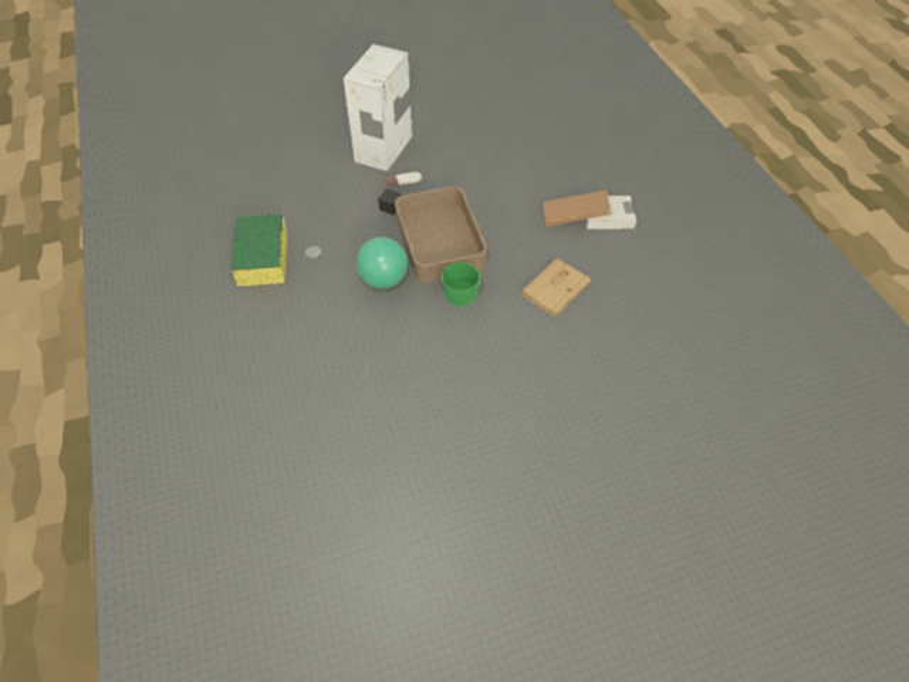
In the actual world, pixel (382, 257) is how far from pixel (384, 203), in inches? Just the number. 6.0
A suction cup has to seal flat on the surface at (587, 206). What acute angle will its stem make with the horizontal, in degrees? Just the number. 77
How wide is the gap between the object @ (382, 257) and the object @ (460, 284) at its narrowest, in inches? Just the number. 1.9
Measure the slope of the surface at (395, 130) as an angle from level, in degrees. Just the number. 90
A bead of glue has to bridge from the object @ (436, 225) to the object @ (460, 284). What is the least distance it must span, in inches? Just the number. 0.2
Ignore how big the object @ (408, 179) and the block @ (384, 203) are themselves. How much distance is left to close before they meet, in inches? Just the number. 1.1
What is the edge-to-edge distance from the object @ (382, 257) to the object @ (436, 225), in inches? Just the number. 0.3
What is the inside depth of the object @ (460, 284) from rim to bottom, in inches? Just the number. 1.3
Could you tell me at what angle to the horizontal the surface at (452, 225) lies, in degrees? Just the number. 0
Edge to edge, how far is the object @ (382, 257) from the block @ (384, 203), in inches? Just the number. 3.5
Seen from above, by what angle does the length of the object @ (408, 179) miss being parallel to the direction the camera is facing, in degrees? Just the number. 75
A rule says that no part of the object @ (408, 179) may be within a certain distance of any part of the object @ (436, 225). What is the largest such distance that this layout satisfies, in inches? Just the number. 2.2
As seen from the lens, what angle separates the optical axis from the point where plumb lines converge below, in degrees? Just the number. 36
